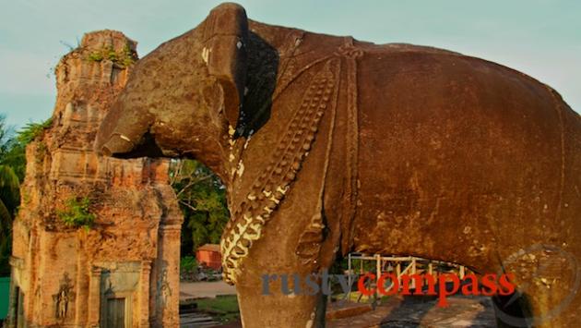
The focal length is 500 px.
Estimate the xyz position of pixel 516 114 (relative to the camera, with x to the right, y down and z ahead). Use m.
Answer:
(0.77, -0.17, 1.72)

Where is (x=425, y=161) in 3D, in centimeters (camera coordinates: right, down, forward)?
(45, -1, 169)

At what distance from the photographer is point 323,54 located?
189cm

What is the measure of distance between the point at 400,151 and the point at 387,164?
0.06 m

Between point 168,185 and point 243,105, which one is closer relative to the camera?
point 243,105

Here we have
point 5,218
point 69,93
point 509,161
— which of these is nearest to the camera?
point 509,161

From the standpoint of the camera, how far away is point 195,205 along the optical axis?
33.2 metres

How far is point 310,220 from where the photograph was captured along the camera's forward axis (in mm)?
1657

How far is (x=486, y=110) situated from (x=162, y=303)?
12.8 m

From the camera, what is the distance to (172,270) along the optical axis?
44.8 ft

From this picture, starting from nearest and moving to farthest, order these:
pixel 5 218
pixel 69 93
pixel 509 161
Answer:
pixel 509 161 < pixel 69 93 < pixel 5 218

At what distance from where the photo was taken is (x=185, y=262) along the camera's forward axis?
1345 inches

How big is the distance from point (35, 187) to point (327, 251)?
13.6m

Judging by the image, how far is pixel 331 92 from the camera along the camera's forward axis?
1.75 m

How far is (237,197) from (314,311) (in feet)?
1.57

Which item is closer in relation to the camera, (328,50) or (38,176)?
(328,50)

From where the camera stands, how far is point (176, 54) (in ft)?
6.22

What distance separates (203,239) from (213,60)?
36077mm

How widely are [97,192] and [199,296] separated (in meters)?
13.4

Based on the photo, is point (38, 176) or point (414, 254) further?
point (38, 176)

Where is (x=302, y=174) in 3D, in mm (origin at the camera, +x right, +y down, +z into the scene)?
(42, 34, 1691)

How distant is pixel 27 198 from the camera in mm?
13953

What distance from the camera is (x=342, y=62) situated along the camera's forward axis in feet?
6.03
